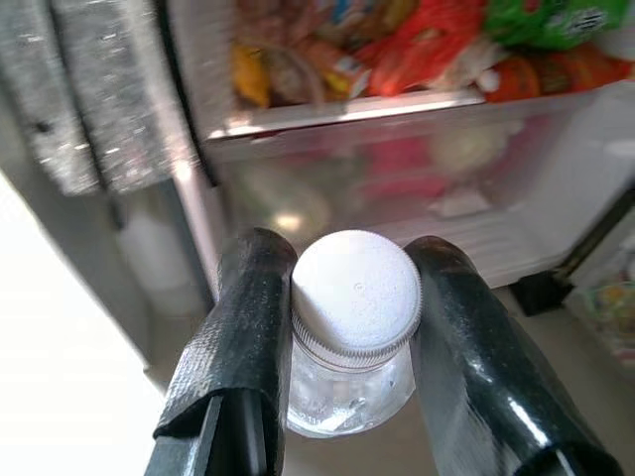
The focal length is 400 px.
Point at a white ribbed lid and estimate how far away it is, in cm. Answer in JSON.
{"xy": [355, 288], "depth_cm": 8.1}
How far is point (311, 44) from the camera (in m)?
0.477
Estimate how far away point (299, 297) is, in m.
0.081
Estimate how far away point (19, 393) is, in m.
0.650
